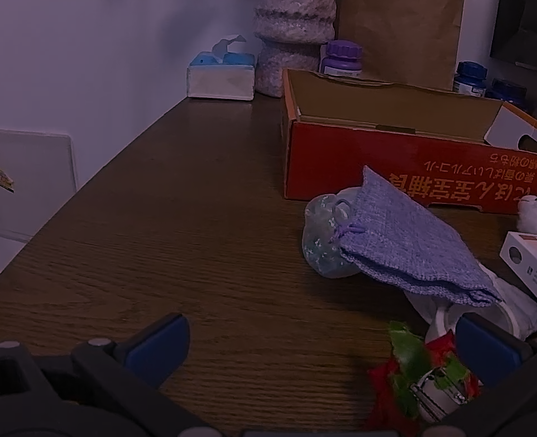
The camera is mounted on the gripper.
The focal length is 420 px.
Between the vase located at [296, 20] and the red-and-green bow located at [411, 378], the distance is 55.5 centimetres.
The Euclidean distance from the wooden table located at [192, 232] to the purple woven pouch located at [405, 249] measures 16.3 centimetres.
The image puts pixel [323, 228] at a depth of 26.9 centimetres.
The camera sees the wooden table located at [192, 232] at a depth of 31.3 centimetres.
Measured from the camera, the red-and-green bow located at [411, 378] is 16.0 centimetres away.
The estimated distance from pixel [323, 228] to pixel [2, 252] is 124.1 centimetres.
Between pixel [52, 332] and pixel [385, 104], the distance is 48.7 centimetres.
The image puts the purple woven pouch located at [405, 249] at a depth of 21.6 centimetres.
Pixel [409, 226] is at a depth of 26.3 centimetres.
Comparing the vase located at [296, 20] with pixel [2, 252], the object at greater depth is pixel [2, 252].
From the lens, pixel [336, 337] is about 23.0 centimetres away.
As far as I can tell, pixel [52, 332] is 21.4 centimetres from the camera.
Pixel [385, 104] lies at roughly 54.1 centimetres from the camera.
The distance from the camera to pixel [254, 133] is 50.6 centimetres.
